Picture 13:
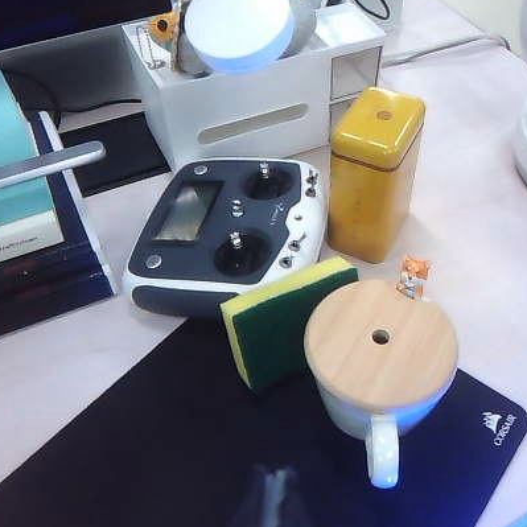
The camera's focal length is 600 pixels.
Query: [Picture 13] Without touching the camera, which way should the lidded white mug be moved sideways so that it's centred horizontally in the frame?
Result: left
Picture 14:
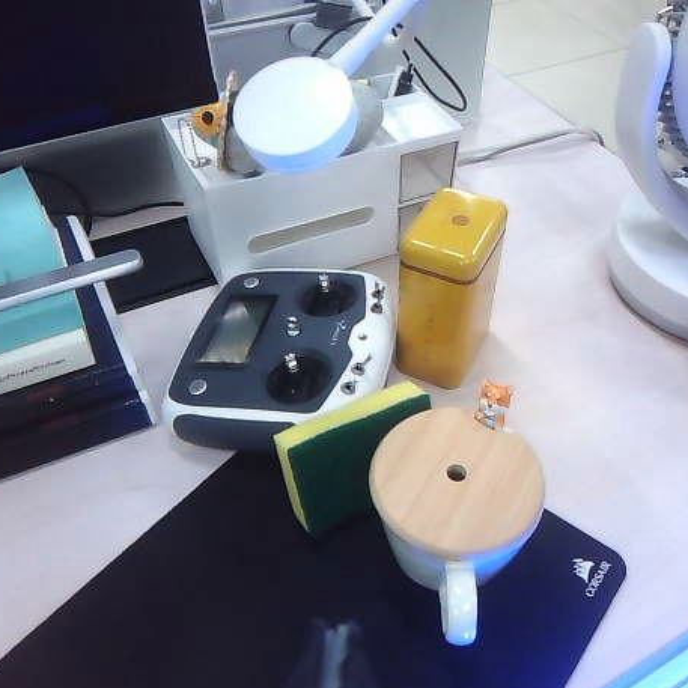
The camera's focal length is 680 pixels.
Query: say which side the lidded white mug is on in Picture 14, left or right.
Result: right
